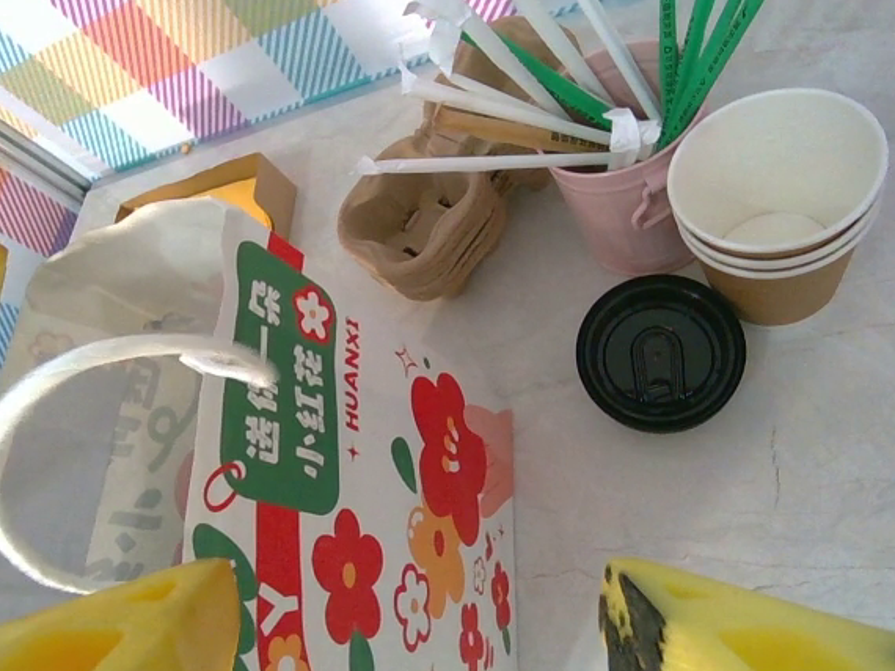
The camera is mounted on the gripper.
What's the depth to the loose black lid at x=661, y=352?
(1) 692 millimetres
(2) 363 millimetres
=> 2
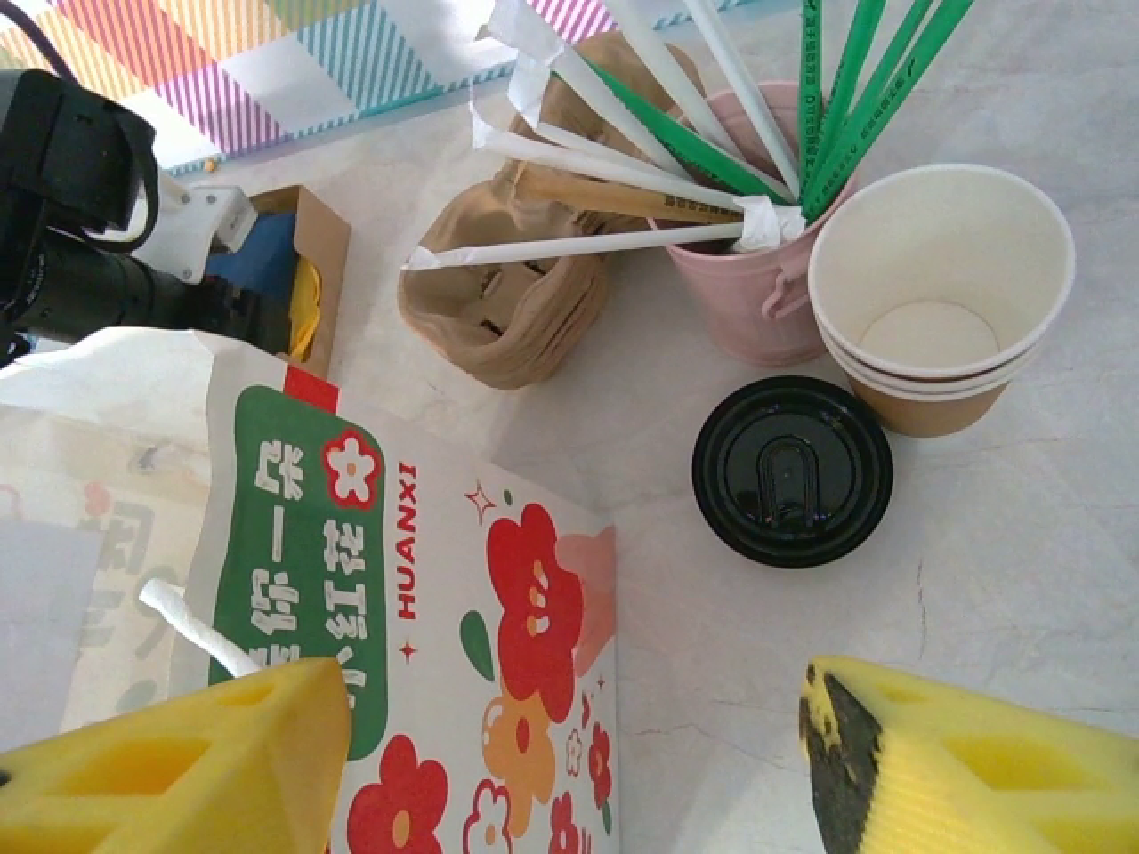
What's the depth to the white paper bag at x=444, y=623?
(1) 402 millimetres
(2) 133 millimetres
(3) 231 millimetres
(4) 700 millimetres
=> 3
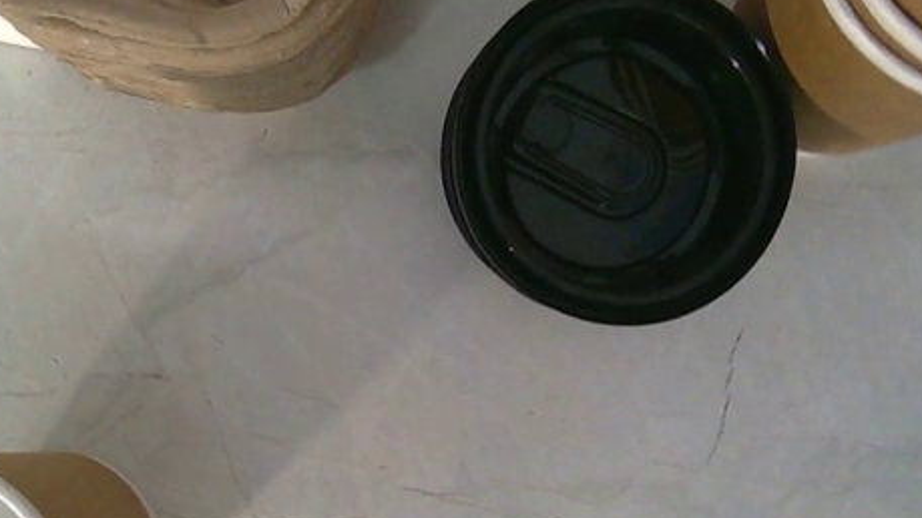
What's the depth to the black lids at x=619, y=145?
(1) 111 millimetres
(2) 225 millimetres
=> 2
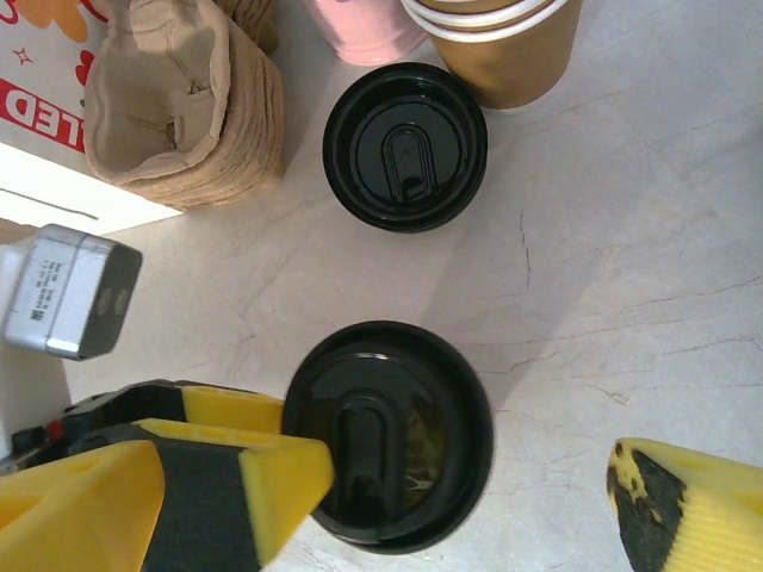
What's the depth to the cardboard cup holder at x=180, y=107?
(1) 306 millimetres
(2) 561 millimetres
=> 1
